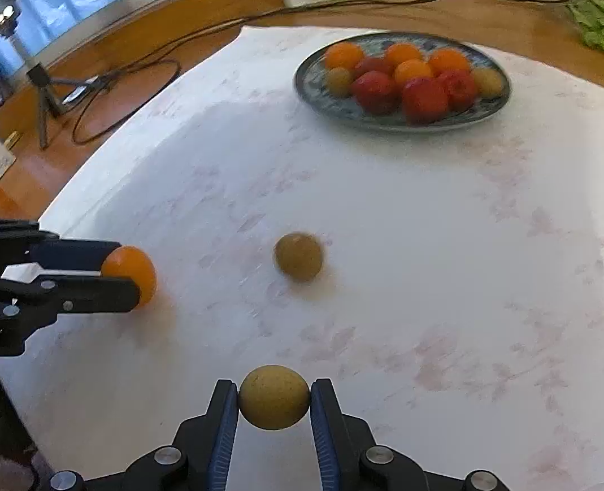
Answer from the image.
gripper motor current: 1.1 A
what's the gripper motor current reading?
The gripper motor current is 1.1 A.

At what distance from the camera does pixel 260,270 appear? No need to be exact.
19 cm

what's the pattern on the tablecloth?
faded pinkish floral print

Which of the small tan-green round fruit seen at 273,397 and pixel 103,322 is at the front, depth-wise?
The small tan-green round fruit seen at 273,397

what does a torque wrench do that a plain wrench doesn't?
It lets you tighten a fastener to a specific set torque.

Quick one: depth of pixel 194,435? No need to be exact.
8 cm

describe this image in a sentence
Two robot grippers each hold a round fruit over a table with a light cloth, with another fruit lying between them and a full plate at the back.

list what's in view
A plate of mixed fruit, a patterned tablecloth, a few loose round fruits, two dark grippers, a black cable and a small stand.

